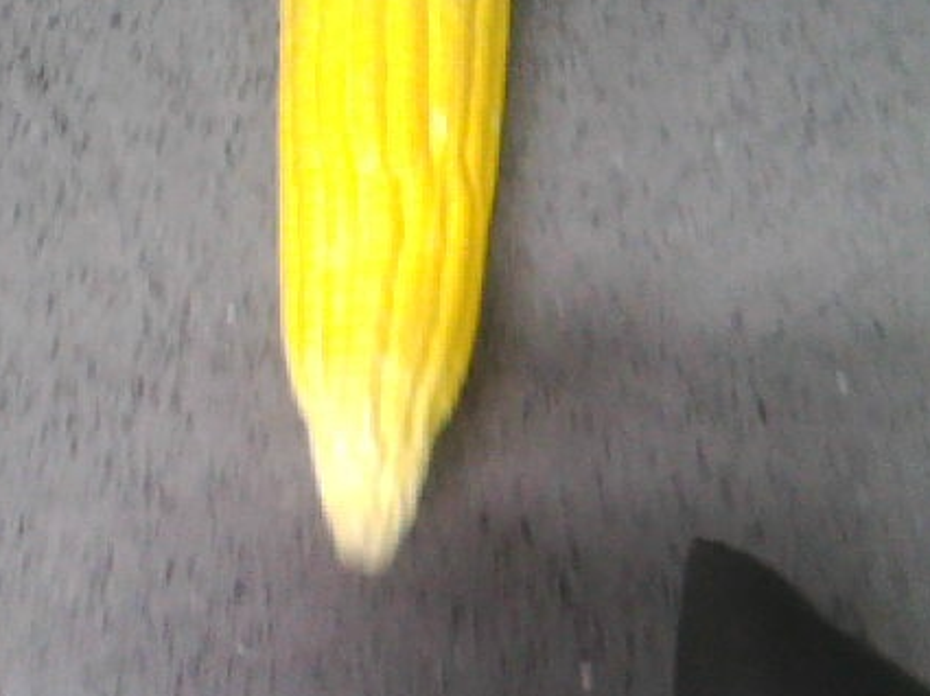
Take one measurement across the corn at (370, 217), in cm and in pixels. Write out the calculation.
Real size: about 4.3 cm
Edge pixels: (280, 214), (488, 223)
Size in pixels = sqrt((488 - 280)^2 + (223 - 214)^2) = 208 px
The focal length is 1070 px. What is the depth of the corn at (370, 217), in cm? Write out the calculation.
Distance from the camera = focal length * real size / size in pixels = 1070 * 4.3 / 208 = 22.1 cm
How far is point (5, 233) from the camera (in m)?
0.257
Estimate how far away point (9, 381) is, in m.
0.248
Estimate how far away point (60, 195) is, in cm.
25.9
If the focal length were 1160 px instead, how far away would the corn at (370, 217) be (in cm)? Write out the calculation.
Distance from the camera = focal length * real size / size in pixels = 1160 * 4.3 / 208 = 24.0 cm
